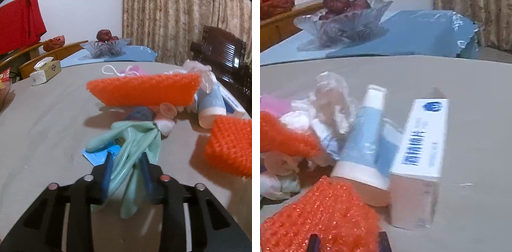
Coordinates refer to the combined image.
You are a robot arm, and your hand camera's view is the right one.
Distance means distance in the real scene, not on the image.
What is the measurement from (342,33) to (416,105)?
47.5cm

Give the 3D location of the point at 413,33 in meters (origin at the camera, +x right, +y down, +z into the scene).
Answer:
(0.078, -0.250, 0.692)

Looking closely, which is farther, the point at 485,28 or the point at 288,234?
the point at 485,28

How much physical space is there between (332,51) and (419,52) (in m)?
0.212

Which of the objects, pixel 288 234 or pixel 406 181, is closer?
pixel 288 234

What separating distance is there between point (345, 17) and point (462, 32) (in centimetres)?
48.3

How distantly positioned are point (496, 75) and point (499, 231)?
298 millimetres

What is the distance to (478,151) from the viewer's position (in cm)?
25.8

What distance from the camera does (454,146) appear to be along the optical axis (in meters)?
0.268

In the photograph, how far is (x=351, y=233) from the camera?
12.5 centimetres

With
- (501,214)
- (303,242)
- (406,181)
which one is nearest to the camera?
(303,242)

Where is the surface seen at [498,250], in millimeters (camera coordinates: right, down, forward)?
(83, 83, 164)

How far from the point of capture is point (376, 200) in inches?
7.60

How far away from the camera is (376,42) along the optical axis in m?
0.648

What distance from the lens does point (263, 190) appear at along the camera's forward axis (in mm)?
216

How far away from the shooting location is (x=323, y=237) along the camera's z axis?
0.123 metres

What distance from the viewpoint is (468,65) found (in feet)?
1.485
